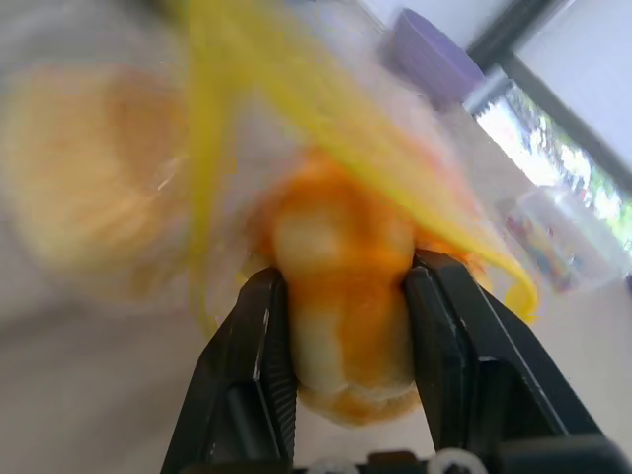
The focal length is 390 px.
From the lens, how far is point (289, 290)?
0.079m

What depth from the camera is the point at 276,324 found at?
0.239ft

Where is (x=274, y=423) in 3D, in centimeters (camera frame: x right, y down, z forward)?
(-0.6, 3.2, 6.6)

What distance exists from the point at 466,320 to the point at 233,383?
39 millimetres

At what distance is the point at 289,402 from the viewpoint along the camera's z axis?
0.241ft

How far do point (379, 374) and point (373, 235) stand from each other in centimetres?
2.6

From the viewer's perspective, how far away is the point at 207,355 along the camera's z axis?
68mm

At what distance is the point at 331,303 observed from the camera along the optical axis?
74 mm

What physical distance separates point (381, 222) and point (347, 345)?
0.025 m

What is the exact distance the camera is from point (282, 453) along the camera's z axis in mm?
69

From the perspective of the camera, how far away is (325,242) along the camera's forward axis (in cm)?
7.7

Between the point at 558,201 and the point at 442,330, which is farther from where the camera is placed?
the point at 558,201

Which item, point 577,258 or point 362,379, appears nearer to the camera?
point 362,379

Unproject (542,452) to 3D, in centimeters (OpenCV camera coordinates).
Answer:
(2.9, 2.7, 4.9)

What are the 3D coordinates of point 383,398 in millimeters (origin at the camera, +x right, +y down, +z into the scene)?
(14, 32, 77)

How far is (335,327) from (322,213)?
0.074ft

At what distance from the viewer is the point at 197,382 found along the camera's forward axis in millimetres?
65

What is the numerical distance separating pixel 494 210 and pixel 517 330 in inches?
13.29

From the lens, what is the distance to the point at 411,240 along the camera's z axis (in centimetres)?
8.1

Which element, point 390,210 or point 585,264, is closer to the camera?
point 390,210

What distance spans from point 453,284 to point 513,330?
0.012 metres
